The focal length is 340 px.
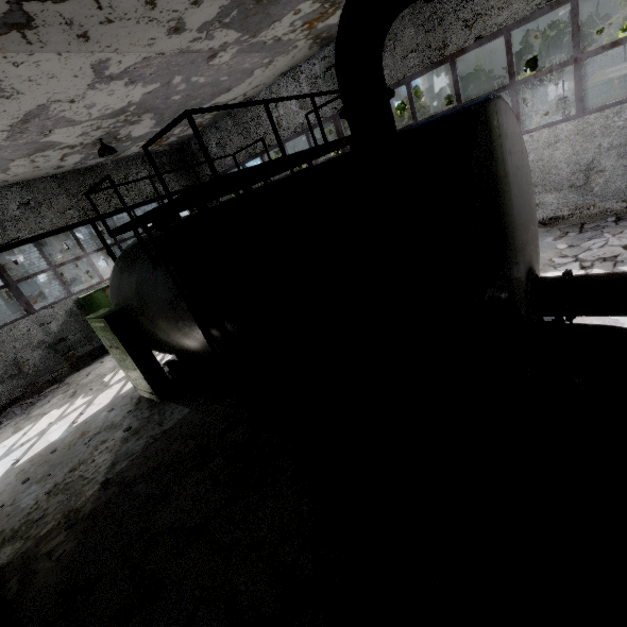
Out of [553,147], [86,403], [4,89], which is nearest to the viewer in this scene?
[4,89]

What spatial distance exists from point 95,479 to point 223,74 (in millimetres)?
10644

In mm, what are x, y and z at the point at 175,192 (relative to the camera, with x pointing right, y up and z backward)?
(-4193, 3689, -10559)

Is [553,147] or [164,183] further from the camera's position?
[553,147]

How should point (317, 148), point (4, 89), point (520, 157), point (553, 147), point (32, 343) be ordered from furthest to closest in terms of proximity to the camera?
point (32, 343) → point (553, 147) → point (4, 89) → point (317, 148) → point (520, 157)

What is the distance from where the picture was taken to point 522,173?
181 inches

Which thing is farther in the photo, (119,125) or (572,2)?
(119,125)

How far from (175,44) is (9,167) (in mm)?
7435

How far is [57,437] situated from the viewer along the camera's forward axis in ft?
29.2

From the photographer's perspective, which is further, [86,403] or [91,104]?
[86,403]

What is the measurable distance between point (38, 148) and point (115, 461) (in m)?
9.23

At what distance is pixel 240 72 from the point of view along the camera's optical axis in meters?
10.2

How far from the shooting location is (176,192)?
10.6m

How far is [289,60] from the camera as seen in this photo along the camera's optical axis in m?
10.7

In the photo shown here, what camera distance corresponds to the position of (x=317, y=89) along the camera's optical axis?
11.5 meters

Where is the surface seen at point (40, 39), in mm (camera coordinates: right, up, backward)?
(-4282, 4308, -5513)

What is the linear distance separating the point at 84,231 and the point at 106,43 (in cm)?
3415

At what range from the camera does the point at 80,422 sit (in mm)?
9216

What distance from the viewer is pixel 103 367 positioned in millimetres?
12913

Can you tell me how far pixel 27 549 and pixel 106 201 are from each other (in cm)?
1313

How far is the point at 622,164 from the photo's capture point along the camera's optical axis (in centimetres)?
802

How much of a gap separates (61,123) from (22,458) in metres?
8.47

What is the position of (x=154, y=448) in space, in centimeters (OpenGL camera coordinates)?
(-313, -268, -680)
